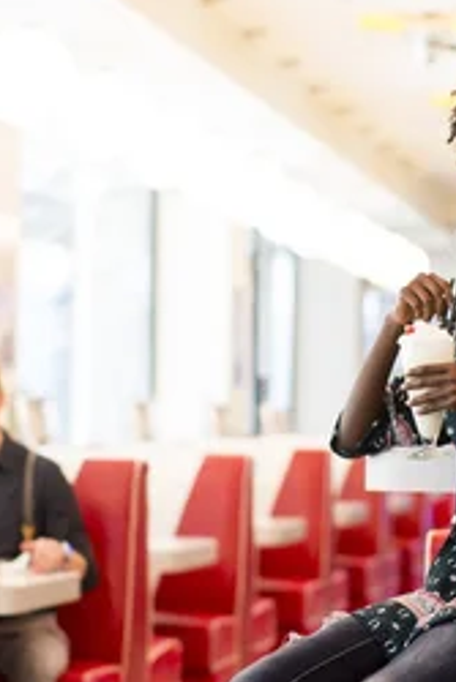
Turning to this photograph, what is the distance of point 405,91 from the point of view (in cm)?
1359

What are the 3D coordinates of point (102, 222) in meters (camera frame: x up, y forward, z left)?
(0.77, 13.83, 0.81)

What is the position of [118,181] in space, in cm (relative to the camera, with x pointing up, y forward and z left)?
(103, 1373, 70)

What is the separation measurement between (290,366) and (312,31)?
941cm

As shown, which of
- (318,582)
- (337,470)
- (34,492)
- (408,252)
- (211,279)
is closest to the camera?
(34,492)

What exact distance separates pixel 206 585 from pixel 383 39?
14.7ft

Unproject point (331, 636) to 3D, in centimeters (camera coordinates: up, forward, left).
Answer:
(-42, 297, -15)

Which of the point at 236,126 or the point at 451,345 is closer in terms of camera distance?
the point at 451,345

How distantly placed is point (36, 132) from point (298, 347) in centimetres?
1028

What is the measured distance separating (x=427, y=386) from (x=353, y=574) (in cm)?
842

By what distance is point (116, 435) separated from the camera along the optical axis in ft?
44.1

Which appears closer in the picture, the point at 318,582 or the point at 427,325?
the point at 427,325

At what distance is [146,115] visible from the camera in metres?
11.7

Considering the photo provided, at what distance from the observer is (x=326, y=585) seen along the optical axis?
32.0 feet

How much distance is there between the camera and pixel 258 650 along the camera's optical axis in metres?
8.48

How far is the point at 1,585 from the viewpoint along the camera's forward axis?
549 cm

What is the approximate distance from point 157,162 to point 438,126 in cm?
346

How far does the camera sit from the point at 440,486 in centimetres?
336

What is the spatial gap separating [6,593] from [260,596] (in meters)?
4.03

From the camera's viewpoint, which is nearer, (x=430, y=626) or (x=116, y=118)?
(x=430, y=626)

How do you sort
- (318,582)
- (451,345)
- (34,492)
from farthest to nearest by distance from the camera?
(318,582) → (34,492) → (451,345)

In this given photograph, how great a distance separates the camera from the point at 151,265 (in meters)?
14.6

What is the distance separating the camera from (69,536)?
20.2 feet
